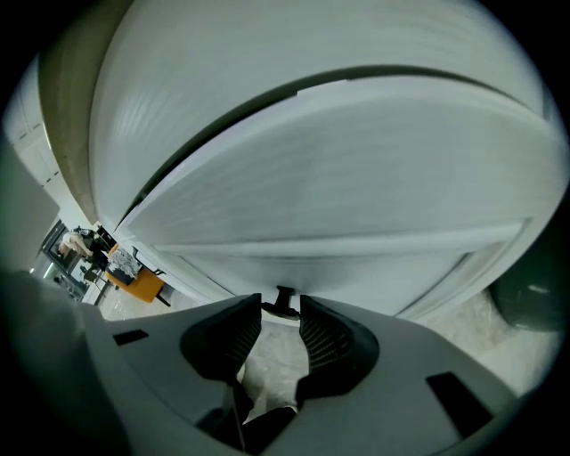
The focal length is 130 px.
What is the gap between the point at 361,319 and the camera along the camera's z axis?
0.059 meters

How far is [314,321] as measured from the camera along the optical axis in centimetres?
7.9

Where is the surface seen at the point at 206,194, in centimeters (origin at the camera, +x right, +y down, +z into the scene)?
(-3.6, -1.7, 5.7)

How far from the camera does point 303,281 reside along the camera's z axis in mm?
89

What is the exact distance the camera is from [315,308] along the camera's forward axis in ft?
0.259

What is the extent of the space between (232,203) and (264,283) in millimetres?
81

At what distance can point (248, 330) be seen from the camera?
85 mm

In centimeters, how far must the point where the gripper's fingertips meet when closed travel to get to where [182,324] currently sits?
7.2

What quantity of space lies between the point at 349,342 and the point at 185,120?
112mm

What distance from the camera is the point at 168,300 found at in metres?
0.828

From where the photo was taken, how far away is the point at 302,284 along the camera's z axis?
9.5 centimetres

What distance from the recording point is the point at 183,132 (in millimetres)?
37

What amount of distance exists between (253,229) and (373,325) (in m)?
0.079

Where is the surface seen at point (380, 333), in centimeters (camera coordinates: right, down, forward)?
(4.5, 4.8, 4.5)

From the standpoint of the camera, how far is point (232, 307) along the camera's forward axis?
7.3cm

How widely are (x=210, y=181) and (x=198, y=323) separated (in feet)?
0.219

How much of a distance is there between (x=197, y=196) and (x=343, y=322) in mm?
97

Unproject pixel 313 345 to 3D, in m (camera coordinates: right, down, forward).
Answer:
(0.022, 0.084, 0.079)

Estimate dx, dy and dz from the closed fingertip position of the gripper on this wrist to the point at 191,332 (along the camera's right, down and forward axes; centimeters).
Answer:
(-3.4, -0.7, -6.2)
